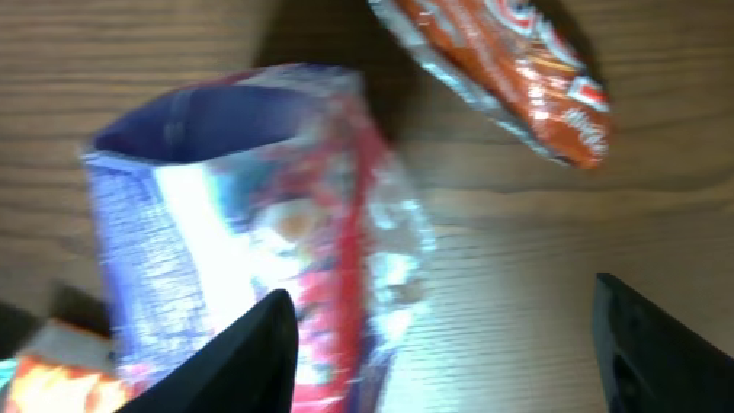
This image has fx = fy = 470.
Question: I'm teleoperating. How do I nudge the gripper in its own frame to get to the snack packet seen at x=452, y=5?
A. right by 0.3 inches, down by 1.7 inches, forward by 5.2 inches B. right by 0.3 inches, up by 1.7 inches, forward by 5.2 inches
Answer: B

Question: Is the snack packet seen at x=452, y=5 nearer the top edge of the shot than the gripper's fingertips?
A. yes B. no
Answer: A

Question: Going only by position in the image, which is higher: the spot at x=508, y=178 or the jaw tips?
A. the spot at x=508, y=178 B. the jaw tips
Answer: A

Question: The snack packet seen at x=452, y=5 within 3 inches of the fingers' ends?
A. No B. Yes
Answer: A

